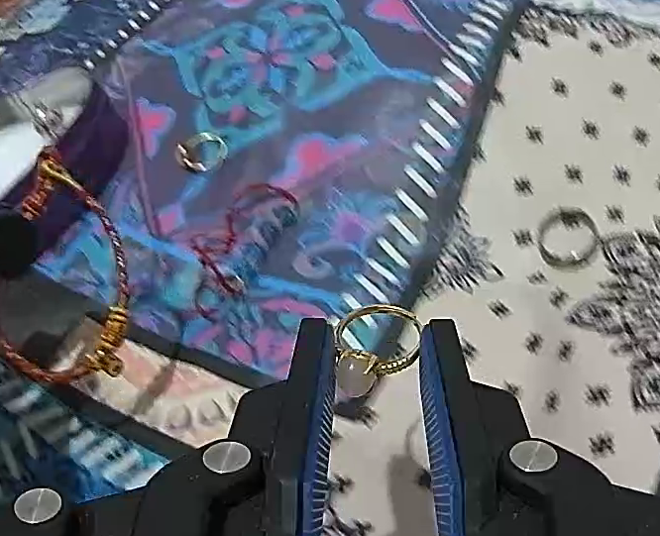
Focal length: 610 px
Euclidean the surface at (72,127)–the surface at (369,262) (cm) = 14
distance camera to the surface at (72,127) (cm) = 24
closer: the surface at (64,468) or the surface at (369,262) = surface at (64,468)
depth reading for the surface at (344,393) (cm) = 19
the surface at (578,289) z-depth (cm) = 19
